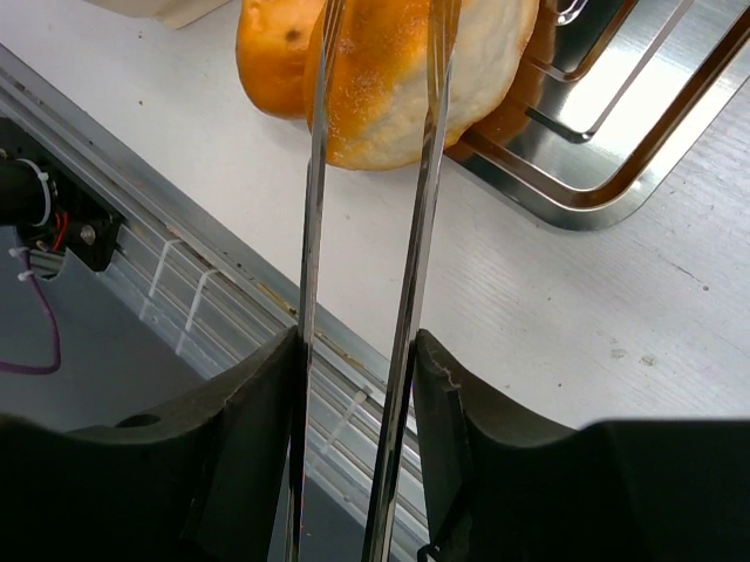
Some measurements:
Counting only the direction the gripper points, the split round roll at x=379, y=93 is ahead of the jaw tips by 10.1 centimeters.
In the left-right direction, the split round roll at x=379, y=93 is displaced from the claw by 0.7 centimeters right.
